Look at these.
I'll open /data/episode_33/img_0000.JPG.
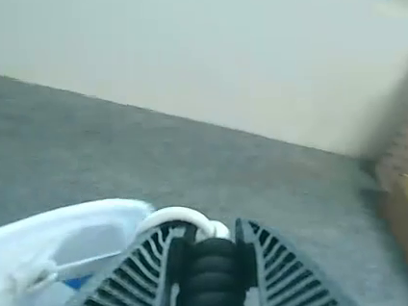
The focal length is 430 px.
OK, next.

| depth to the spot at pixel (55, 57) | 0.586 m |
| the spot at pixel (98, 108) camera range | 0.593 m |
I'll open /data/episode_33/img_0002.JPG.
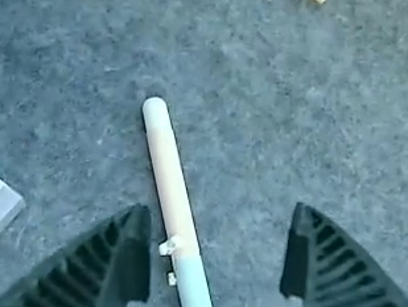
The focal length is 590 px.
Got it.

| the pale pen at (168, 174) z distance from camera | 0.252 m |
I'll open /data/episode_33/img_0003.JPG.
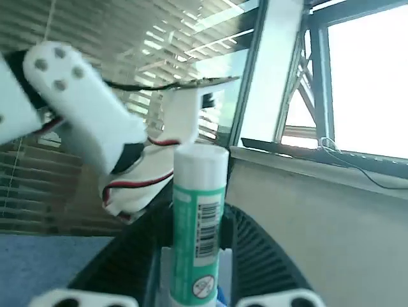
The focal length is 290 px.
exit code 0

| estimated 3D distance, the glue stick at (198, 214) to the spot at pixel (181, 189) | 0.012 m |
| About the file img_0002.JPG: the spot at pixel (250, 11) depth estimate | 0.286 m |
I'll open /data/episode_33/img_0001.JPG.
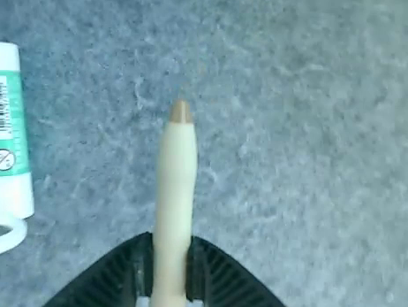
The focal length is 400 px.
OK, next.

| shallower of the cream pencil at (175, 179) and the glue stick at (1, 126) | the cream pencil |
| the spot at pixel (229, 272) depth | 0.109 m |
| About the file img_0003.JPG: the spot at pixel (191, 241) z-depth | 0.115 m |
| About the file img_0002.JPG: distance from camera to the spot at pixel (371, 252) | 0.267 m |
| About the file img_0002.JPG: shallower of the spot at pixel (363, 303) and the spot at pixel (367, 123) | the spot at pixel (363, 303) |
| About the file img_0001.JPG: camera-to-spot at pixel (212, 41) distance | 0.200 m |
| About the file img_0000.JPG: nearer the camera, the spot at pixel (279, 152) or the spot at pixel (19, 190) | the spot at pixel (19, 190) |
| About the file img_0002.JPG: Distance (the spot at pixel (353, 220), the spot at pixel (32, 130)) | 0.146 m |
